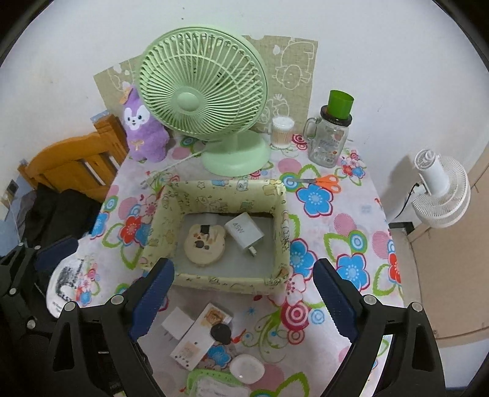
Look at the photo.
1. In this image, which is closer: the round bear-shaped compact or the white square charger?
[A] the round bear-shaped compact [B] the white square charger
[B]
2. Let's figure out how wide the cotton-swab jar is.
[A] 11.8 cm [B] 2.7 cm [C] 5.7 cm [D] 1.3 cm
[C]
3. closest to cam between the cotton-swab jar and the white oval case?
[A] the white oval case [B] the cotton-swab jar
[A]
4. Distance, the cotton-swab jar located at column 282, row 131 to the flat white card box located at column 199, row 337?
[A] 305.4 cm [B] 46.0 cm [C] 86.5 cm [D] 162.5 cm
[B]
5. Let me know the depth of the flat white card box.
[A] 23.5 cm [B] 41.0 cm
[A]
